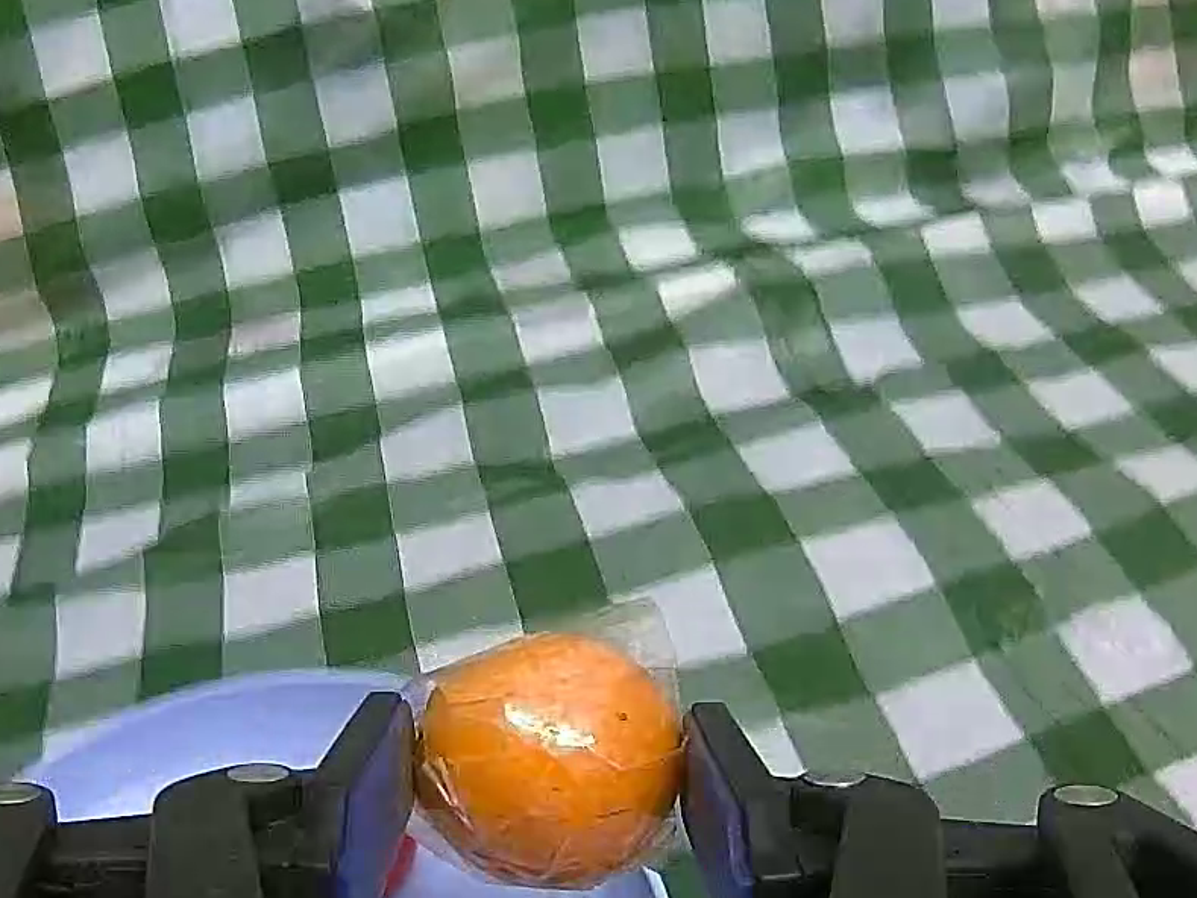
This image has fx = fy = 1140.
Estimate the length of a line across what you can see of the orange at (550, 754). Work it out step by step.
Actual span ≈ 3.2 cm
Edges: (541, 885), (559, 634)
Apparent span = √((559 - 541)² + (885 - 634)²) = 252 px
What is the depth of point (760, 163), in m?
0.543
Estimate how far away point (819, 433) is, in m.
0.398
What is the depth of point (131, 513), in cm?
41.8
